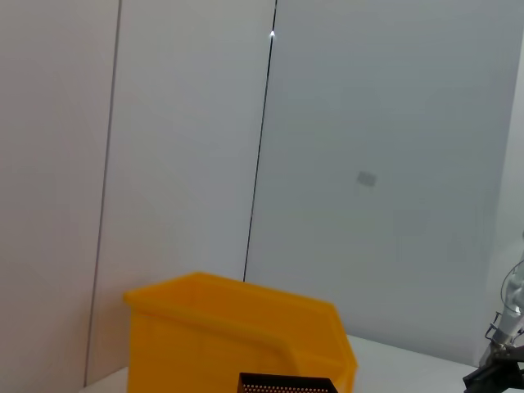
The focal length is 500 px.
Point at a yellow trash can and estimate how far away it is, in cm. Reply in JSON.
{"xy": [238, 336], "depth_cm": 45.2}
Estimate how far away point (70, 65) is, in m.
0.469
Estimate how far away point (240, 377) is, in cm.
37.2
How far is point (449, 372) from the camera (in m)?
0.707
